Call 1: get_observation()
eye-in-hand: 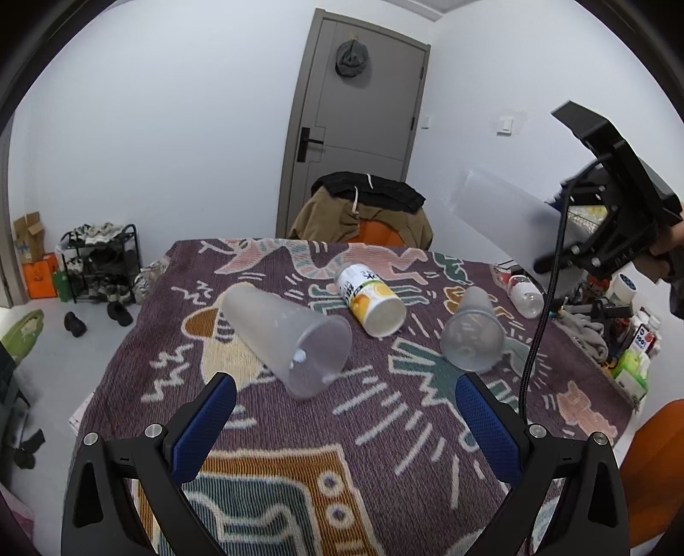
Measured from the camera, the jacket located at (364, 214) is 111.7 centimetres away.
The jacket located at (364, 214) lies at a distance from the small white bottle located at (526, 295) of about 79.8 centimetres.
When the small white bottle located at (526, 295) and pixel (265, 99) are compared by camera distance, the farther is pixel (265, 99).
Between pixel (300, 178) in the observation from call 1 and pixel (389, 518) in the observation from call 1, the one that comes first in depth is pixel (389, 518) in the observation from call 1.
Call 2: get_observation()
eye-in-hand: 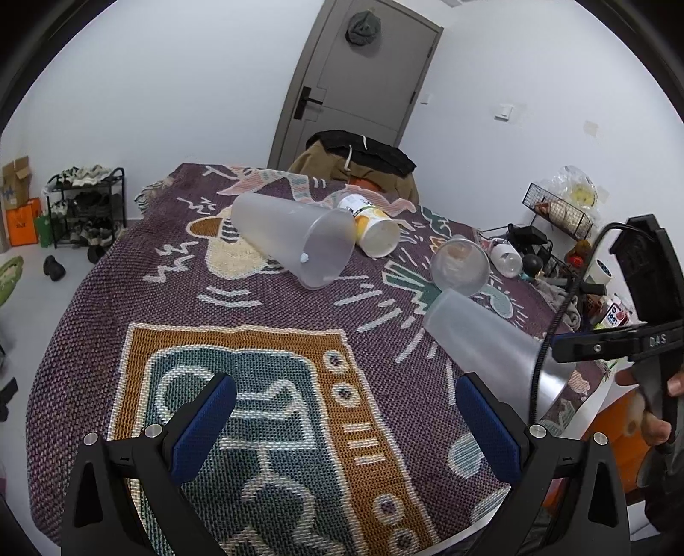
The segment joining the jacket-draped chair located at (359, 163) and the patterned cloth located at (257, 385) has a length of 112.9 centimetres.
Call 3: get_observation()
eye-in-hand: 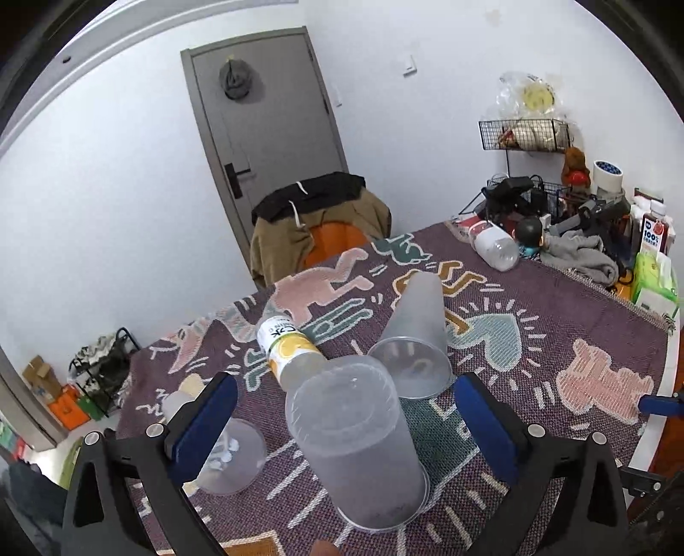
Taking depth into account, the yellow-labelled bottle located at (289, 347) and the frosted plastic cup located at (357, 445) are 21.1 centimetres apart.
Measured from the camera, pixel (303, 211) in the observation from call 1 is 105.8 centimetres away.
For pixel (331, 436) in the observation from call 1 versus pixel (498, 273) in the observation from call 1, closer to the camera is pixel (331, 436) in the observation from call 1.
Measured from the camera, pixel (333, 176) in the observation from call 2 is 106.8 centimetres away.
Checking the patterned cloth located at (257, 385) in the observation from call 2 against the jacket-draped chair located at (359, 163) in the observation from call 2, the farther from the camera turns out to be the jacket-draped chair.
